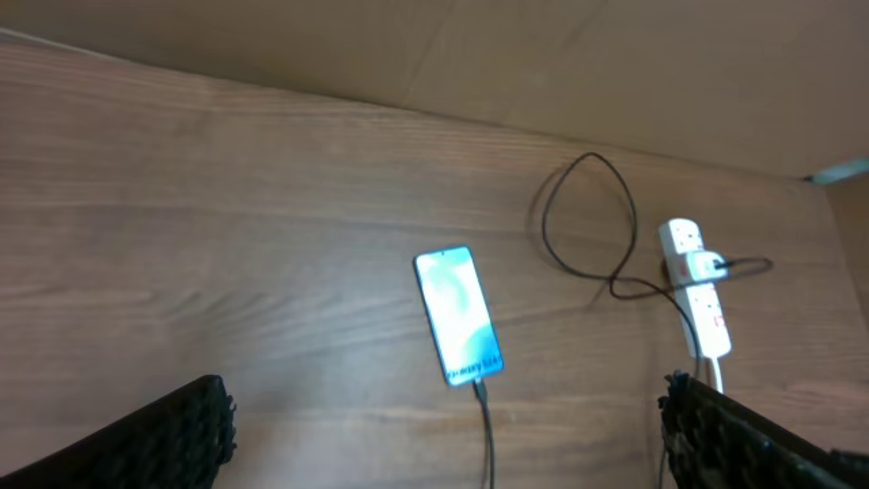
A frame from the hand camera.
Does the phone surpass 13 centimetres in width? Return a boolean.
False
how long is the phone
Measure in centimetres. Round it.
16 centimetres
